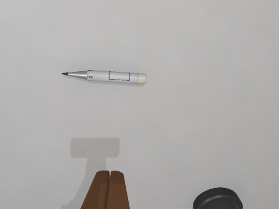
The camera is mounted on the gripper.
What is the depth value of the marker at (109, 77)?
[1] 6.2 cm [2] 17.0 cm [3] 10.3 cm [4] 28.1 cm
[4]
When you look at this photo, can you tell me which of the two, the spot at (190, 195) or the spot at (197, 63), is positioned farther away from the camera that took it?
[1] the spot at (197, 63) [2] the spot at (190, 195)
[2]
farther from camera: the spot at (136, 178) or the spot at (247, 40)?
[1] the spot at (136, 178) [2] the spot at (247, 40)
[1]
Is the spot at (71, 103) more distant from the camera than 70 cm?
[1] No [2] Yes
[1]
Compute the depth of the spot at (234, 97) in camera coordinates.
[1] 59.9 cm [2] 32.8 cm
[2]
